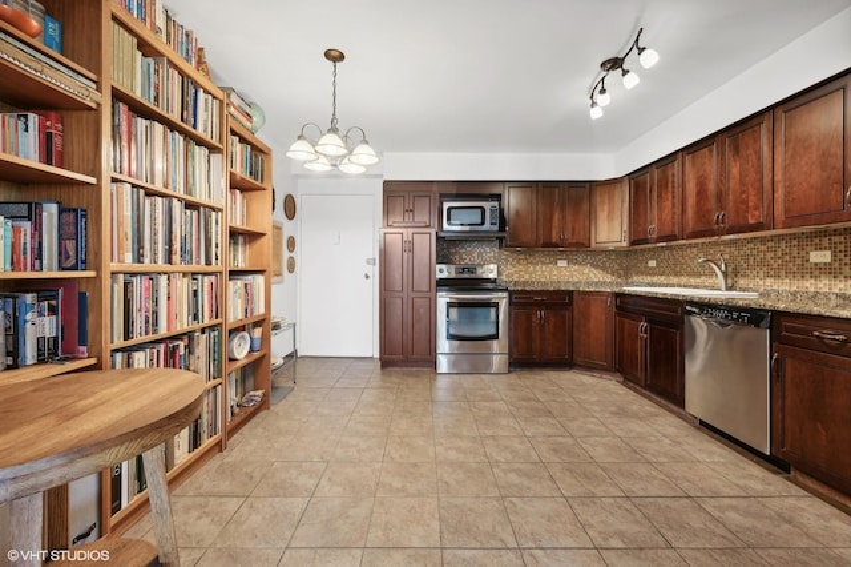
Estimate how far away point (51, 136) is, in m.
1.255
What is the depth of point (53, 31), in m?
1.275
